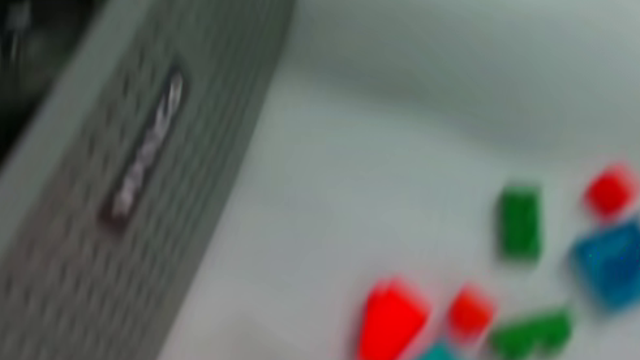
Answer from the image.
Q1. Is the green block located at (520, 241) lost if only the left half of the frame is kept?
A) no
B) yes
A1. B

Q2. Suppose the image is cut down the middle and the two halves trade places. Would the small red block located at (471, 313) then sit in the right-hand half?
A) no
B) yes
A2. A

